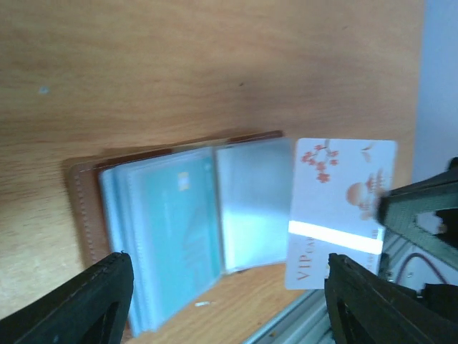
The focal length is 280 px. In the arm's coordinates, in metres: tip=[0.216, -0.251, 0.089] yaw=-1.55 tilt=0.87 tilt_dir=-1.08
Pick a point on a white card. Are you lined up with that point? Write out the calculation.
White card: at (342, 175)
Spot straight below the gripper: (131, 226)
Gap right in the image ≈ 0.079 m
Gap up in the image ≈ 0.025 m
Image right, in the arm's axes = (cos(yaw), sin(yaw)) = (cos(-1.55), sin(-1.55)) = (0.021, -1.000)
Image up, in the arm's axes = (-sin(yaw), cos(yaw)) = (1.000, 0.021)
Move = gap right × image right + gap up × image up = 0.079 × (0.021, -1.000) + 0.025 × (1.000, 0.021) = (0.027, -0.078) m
Goal = tip + move = (0.216, -0.251) + (0.027, -0.078) = (0.243, -0.329) m
Length of the move = √(0.027² + (-0.078)²) = 0.083 m
Lined up (within 0.02 m)? 0.083 ≥ 0.02, so no
